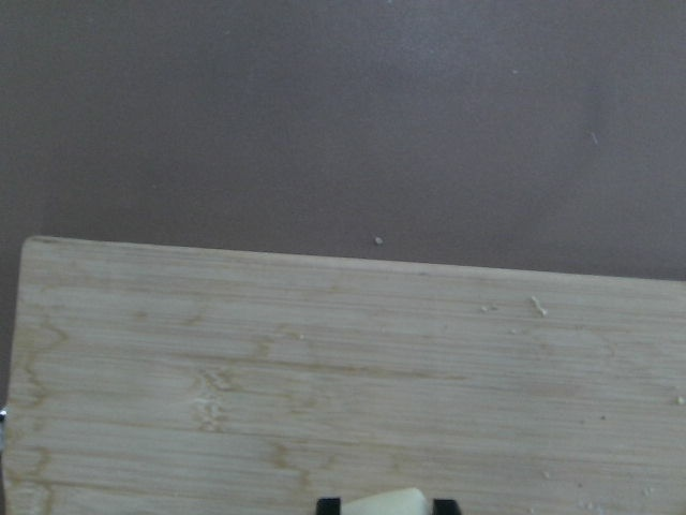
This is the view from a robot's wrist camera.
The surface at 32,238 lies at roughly 0.179 m from the camera.
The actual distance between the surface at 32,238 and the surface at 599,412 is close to 0.210 m.
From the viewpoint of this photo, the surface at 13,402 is 0.174 m away.
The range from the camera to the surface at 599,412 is 0.172 m.
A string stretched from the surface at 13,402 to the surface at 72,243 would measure 0.060 m.
